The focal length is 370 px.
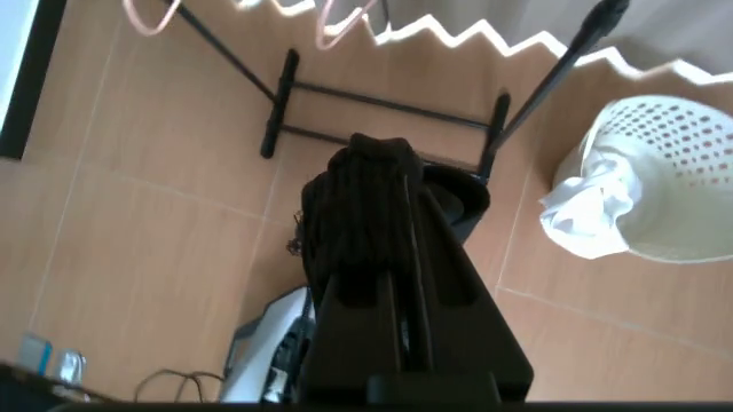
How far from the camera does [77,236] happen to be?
1.483 meters

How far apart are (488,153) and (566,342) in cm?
64.5

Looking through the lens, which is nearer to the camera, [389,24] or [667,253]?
[667,253]

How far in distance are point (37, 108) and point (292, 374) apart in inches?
60.11

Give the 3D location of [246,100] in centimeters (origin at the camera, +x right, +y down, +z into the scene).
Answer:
(-42.9, -40.0, 137.7)

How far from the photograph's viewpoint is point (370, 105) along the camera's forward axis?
1.315 metres

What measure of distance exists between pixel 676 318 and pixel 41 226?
7.545 feet

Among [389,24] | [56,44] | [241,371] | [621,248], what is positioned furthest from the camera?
[56,44]

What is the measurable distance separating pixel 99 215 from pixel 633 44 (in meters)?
1.930

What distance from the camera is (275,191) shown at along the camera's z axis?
4.410ft

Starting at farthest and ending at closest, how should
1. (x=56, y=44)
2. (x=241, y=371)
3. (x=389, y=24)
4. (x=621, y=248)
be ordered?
(x=56, y=44) → (x=389, y=24) → (x=241, y=371) → (x=621, y=248)

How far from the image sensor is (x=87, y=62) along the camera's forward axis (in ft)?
4.934

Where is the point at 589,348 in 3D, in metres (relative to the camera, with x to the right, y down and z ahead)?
(0.704, 0.436, 1.162)

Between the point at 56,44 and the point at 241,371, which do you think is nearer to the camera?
the point at 241,371

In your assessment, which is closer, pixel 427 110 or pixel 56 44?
pixel 427 110

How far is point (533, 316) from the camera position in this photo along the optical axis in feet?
3.925

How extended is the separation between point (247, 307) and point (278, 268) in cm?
18.3

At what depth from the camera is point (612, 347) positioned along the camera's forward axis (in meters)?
1.149

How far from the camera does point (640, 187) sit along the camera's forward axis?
1.110 m

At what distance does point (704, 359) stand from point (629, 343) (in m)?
0.201

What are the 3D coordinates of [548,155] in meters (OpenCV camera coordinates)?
(0.598, -0.174, 1.210)

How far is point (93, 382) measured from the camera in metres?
1.447

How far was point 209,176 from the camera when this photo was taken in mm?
1391
